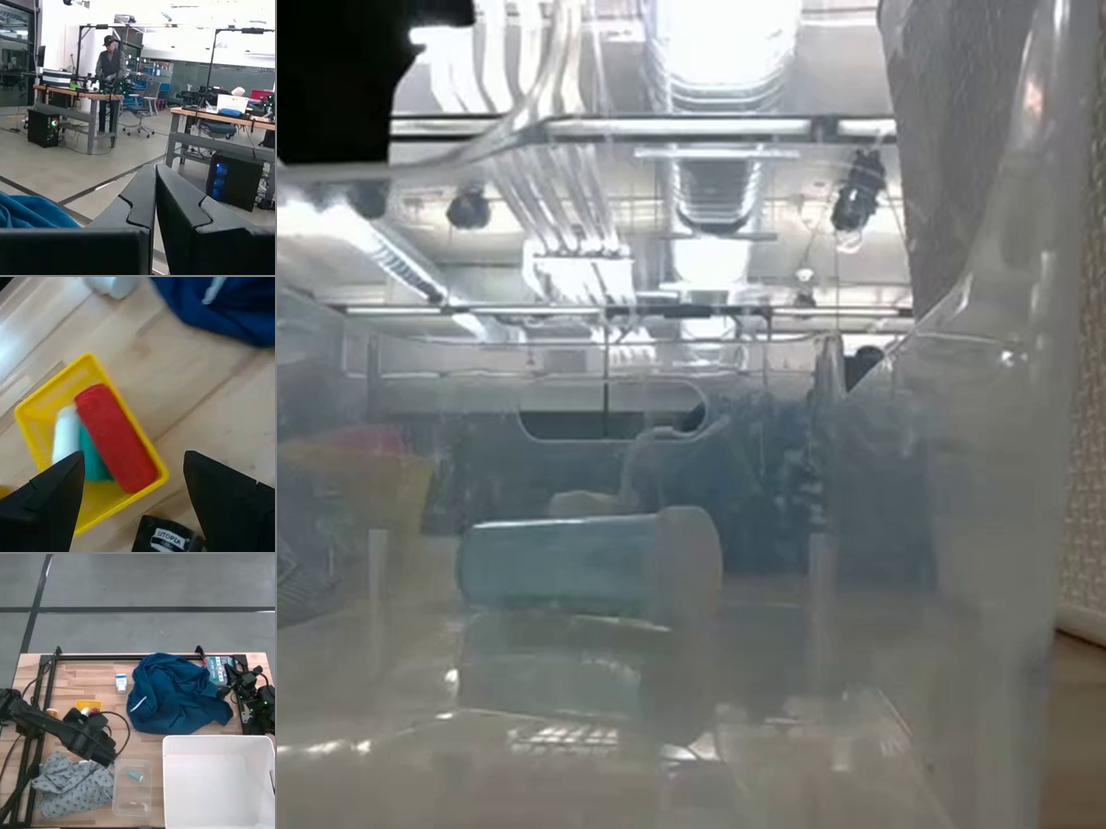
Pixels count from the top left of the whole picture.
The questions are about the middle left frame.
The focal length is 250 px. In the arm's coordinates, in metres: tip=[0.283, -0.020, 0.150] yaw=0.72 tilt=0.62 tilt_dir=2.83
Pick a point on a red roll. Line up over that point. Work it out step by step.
Red roll: at (115, 437)
Going straight down, the gripper lands at: (176, 459)
Offset right in the image ≈ -0.046 m
Offset up in the image ≈ 0.020 m
Image right, in the arm's axes = (cos(yaw), sin(yaw)) = (cos(0.72), sin(0.72)) = (0.752, 0.659)
Image up, in the arm's axes = (-sin(yaw), cos(yaw)) = (-0.659, 0.752)
Move = offset right · image right + offset up · image up = -0.046 · (0.752, 0.659) + 0.020 · (-0.659, 0.752) = (-0.048, -0.015) m
New position = tip + move = (0.283, -0.020) + (-0.048, -0.015) = (0.235, -0.035) m
Distance to move = √((-0.048)² + (-0.015)²) = 0.050 m
Lined up before moving (within 0.02 m)? 0.050 ≥ 0.02, so no
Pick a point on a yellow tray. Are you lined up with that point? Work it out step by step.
Yellow tray: at (36, 420)
Going straight down, the gripper lands at: (176, 459)
Offset right in the image ≈ -0.161 m
Offset up in the image ≈ 0.047 m
Image right, in the arm's axes = (cos(yaw), sin(yaw)) = (cos(0.72), sin(0.72)) = (0.752, 0.659)
Image up, in the arm's axes = (-sin(yaw), cos(yaw)) = (-0.659, 0.752)
Move = offset right · image right + offset up · image up = -0.161 · (0.752, 0.659) + 0.047 · (-0.659, 0.752) = (-0.152, -0.071) m
New position = tip + move = (0.283, -0.020) + (-0.152, -0.071) = (0.131, -0.091) m
Distance to move = √((-0.152)² + (-0.071)²) = 0.168 m
Lined up (within 0.02 m)? 0.168 ≥ 0.02, so no
